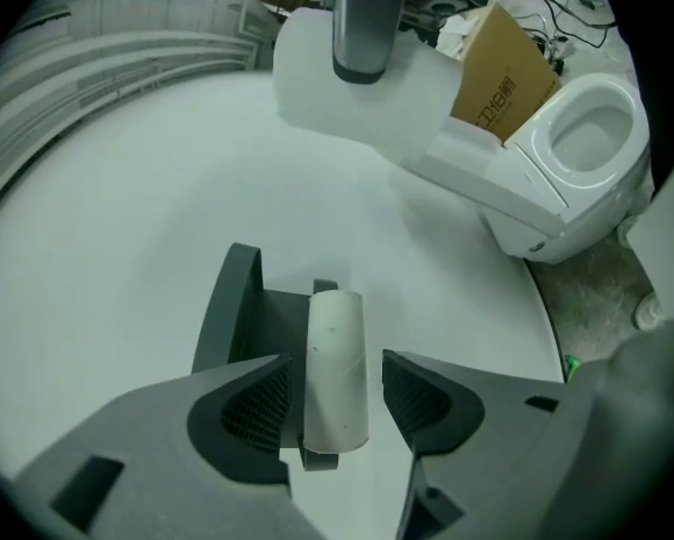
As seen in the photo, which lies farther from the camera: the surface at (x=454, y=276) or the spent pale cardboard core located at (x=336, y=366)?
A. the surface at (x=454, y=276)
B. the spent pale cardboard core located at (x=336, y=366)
A
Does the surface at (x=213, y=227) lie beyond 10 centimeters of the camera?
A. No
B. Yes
B
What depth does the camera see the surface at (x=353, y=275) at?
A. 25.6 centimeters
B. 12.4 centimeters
A
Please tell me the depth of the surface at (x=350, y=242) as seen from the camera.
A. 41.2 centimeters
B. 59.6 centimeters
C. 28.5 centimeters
C
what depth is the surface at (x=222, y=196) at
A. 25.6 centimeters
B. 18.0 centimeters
A
